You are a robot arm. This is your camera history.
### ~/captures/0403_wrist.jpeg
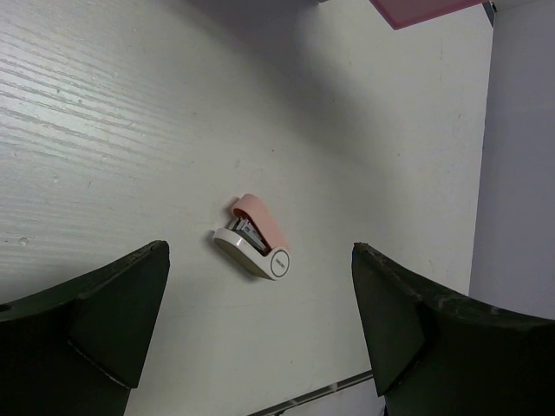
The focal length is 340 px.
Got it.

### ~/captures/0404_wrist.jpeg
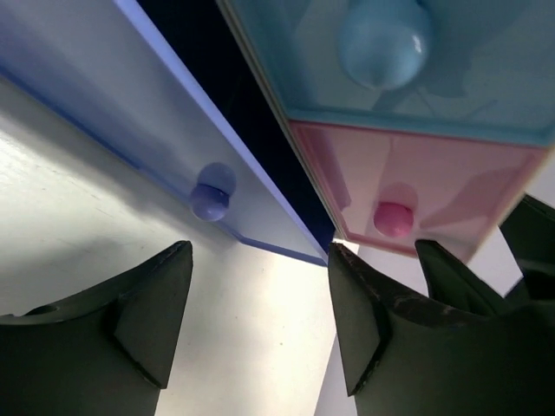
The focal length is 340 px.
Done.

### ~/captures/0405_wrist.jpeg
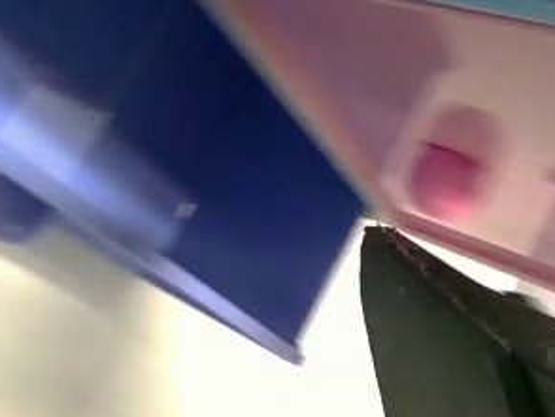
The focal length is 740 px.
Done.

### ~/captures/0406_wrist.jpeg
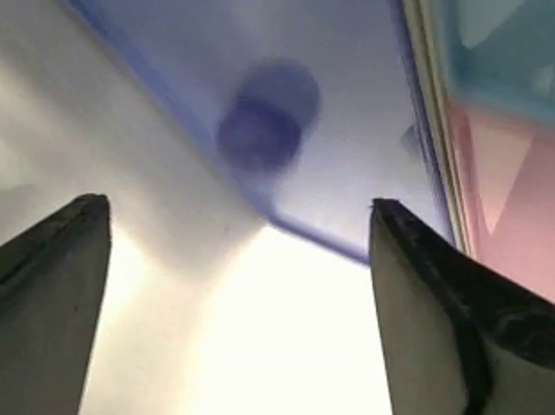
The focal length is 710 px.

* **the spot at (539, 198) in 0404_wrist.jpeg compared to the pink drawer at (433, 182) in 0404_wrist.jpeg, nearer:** pink drawer at (433, 182) in 0404_wrist.jpeg
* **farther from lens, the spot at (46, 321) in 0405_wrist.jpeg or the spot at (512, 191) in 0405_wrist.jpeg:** spot at (46, 321) in 0405_wrist.jpeg
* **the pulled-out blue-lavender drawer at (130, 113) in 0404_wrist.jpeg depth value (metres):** 0.110
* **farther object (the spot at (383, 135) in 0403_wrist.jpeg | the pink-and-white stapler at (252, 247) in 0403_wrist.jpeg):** spot at (383, 135) in 0403_wrist.jpeg
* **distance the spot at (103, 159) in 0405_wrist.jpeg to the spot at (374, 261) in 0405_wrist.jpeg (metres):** 0.141
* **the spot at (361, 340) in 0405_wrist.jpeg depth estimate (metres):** 0.514
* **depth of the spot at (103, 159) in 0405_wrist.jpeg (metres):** 0.255
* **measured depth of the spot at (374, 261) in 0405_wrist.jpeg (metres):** 0.142
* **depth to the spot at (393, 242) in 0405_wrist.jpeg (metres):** 0.136
